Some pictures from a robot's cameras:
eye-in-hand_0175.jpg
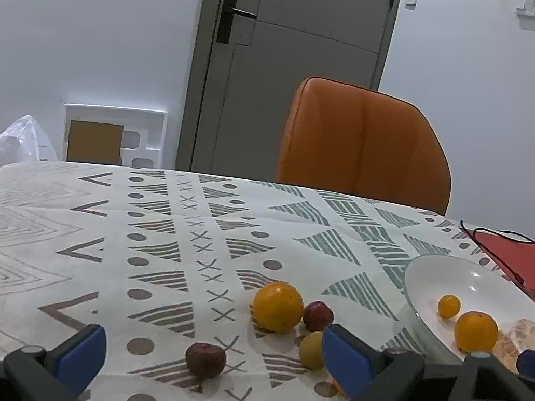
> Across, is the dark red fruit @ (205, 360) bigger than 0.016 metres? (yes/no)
yes
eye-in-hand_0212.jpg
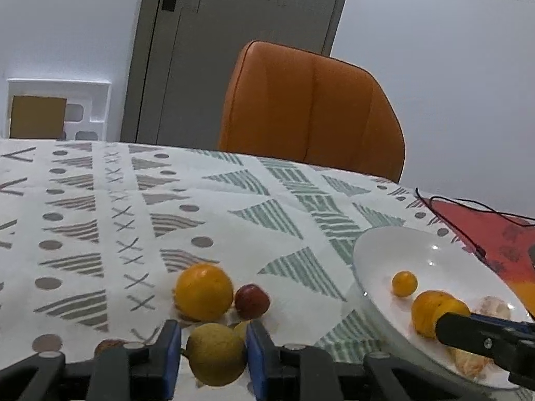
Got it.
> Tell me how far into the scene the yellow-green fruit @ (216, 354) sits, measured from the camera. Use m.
0.133 metres
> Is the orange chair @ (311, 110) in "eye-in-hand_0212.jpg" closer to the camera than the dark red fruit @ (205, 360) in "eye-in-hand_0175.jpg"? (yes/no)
no
